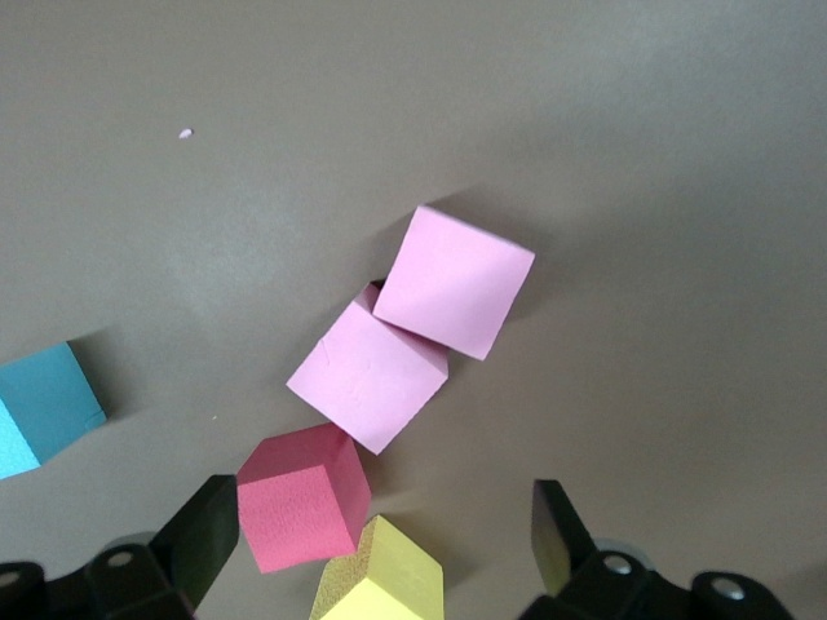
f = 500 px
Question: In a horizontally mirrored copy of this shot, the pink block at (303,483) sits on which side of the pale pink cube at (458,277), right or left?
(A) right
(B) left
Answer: (A)

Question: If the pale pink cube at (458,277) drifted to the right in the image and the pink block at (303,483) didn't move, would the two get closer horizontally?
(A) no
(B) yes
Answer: (A)

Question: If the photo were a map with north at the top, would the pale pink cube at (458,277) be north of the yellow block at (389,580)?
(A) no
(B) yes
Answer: (B)

